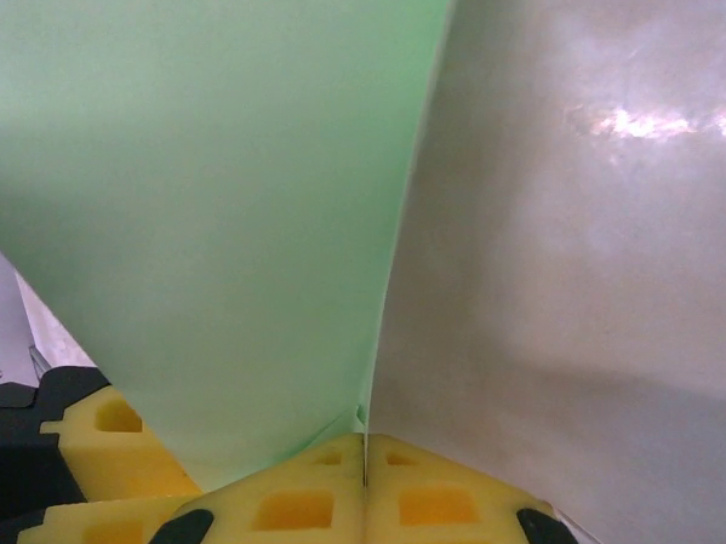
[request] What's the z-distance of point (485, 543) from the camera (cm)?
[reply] around 5.7 cm
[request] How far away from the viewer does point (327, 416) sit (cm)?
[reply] around 10.8 cm
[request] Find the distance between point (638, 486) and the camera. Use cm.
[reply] around 7.4 cm
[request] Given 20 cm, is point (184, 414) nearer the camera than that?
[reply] yes
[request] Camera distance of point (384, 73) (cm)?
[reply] around 7.9 cm
